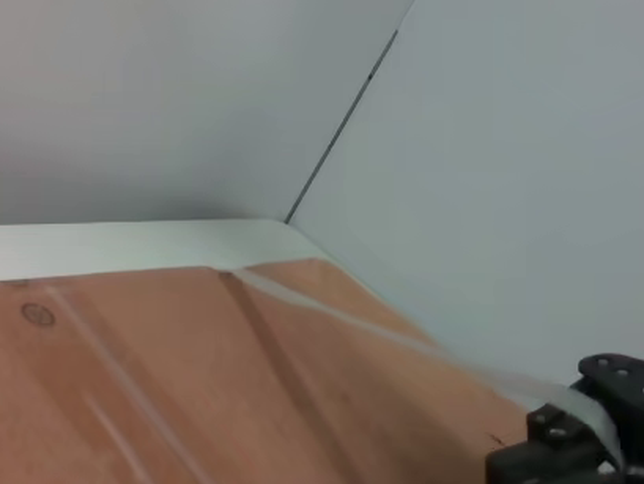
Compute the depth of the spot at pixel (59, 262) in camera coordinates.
0.652 m.
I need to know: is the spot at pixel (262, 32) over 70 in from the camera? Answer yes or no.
No.
